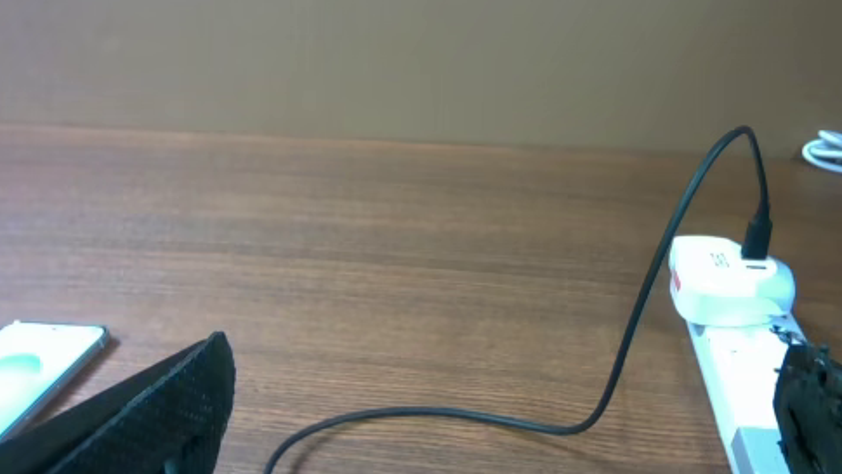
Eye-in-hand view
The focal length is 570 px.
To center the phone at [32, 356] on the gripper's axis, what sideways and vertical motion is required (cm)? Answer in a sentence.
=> The in-plane displacement from the gripper axis to the phone at [32, 356] amounts to 28.0 centimeters left and 16.8 centimeters down.
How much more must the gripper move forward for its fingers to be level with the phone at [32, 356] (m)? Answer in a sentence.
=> The remaining forward travel before the fingers are even with the phone at [32, 356] is 0.177 meters.
